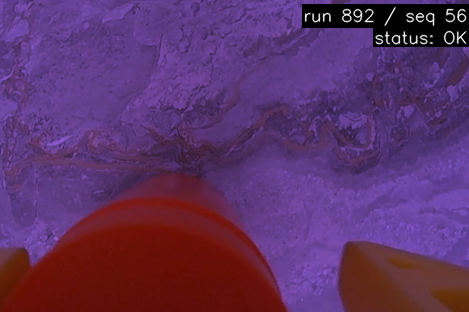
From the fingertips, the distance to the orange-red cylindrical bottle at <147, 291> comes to 2.6 cm.
